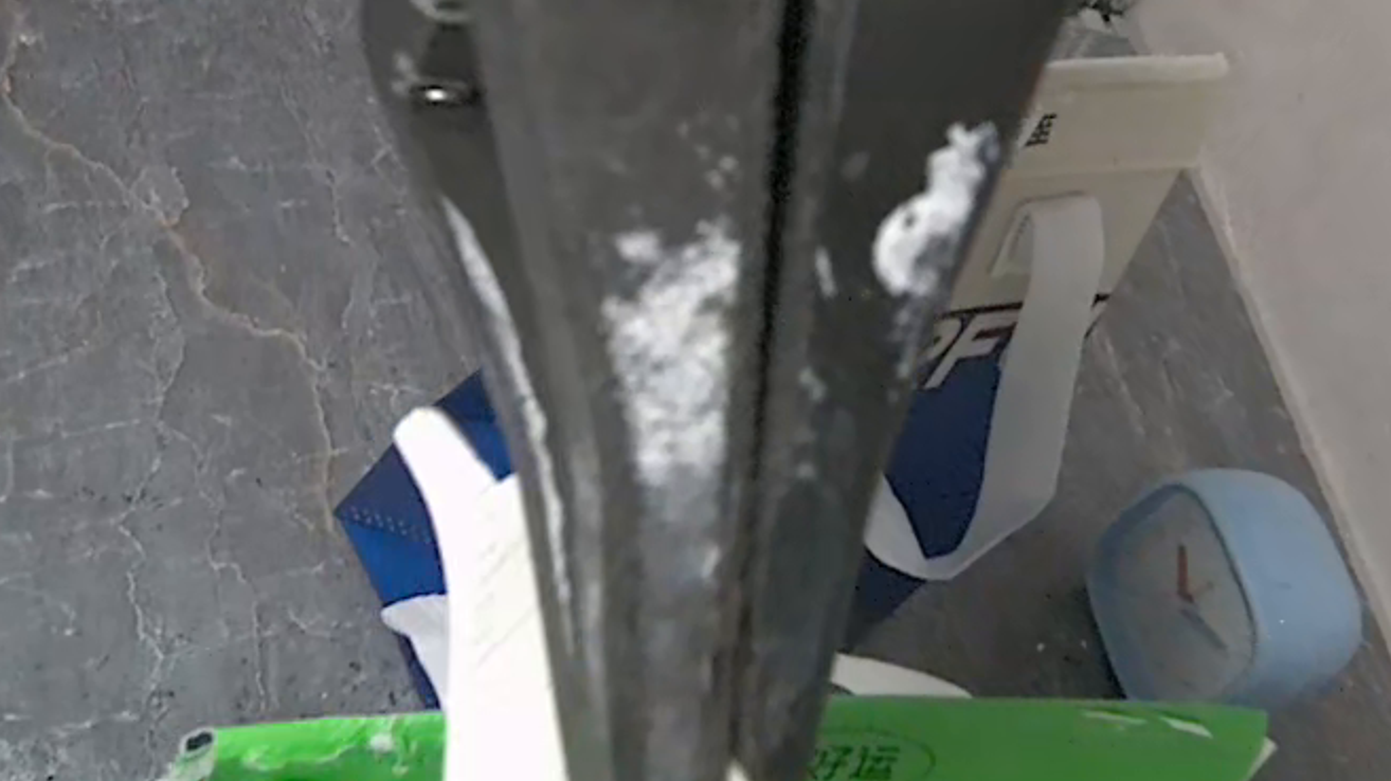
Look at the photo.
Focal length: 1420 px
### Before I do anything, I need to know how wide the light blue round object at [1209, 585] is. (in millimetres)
106

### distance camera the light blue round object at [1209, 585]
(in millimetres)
583

